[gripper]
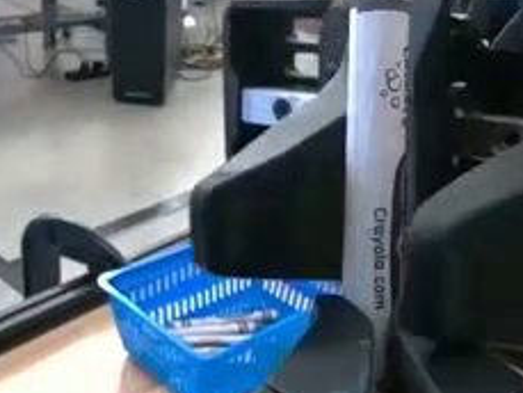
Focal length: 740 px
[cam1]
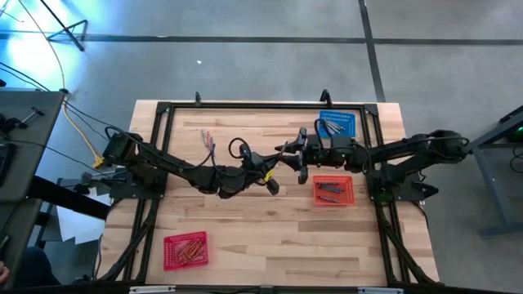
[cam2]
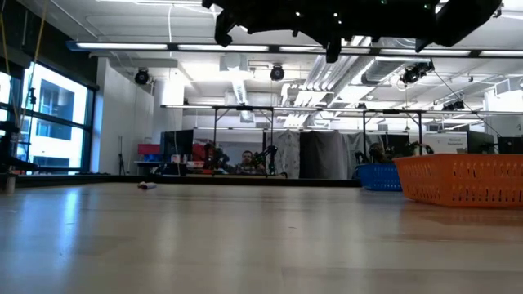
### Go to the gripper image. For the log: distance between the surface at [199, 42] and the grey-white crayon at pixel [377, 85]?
around 170.6 in

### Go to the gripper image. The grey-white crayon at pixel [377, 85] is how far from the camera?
around 4.0 in

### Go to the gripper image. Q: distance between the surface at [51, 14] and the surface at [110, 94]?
around 23.3 in

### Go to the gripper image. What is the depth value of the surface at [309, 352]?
around 3.3 in

